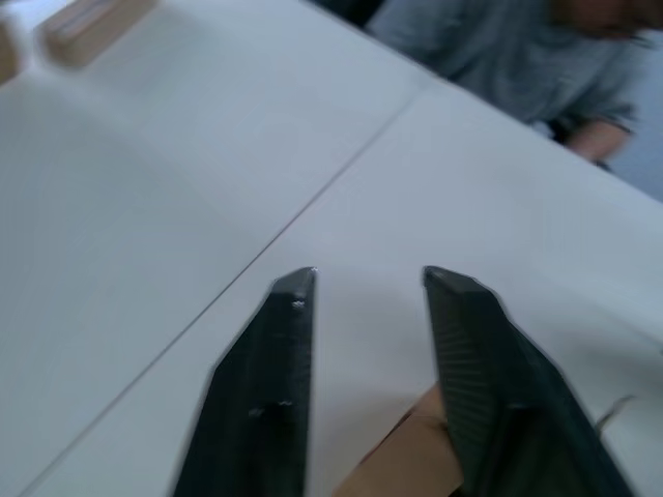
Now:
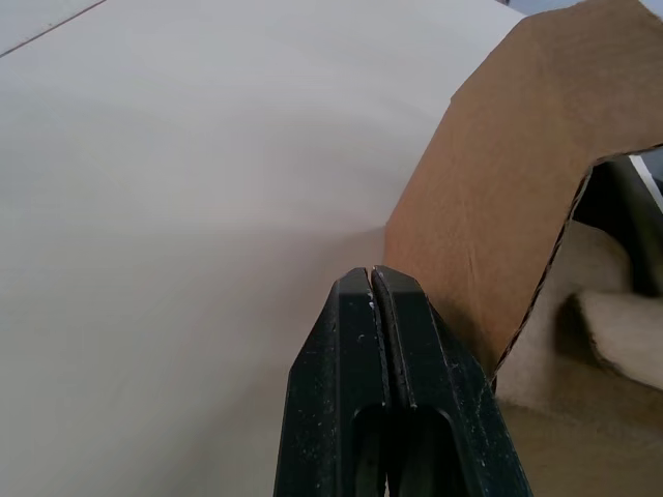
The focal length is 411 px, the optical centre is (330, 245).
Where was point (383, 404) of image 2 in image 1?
on the gripper
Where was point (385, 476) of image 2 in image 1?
out of view
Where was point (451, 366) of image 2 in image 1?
on the gripper
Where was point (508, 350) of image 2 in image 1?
on the gripper
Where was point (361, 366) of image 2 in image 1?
on the gripper
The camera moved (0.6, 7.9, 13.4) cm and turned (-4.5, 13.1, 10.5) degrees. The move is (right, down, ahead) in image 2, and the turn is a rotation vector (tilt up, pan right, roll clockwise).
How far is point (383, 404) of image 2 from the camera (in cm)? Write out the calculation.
Match in image 1: it moves with the camera, so can't triangulate
Depth ≈ 5.7 cm
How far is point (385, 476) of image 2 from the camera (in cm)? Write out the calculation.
Match in image 1: out of view, so can't triangulate
Depth ≈ 6.2 cm
